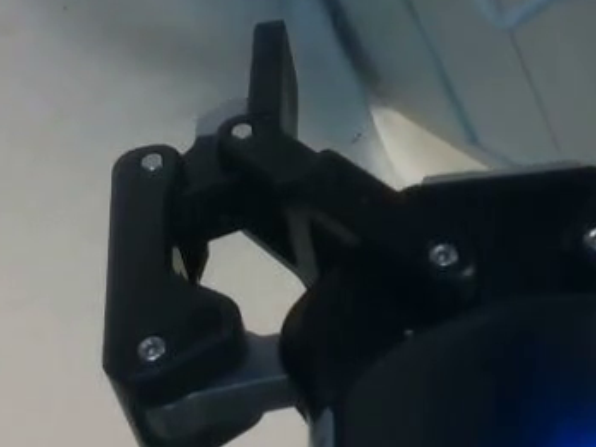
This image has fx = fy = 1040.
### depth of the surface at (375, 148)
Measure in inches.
22.6in.

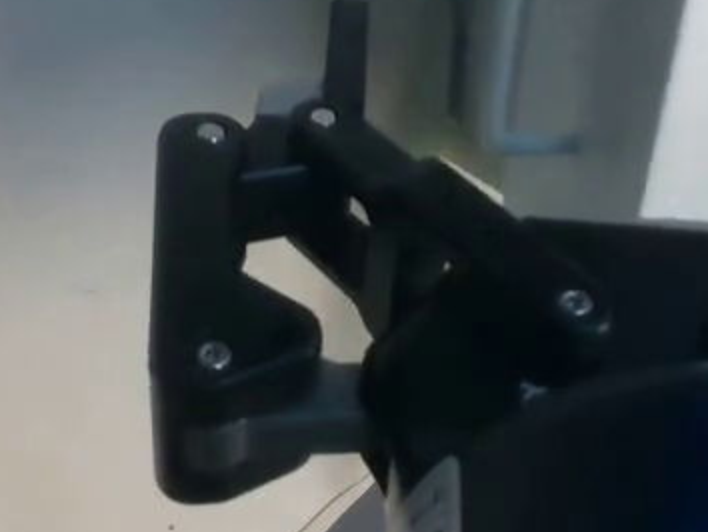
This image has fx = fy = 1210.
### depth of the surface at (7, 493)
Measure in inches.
22.4in.

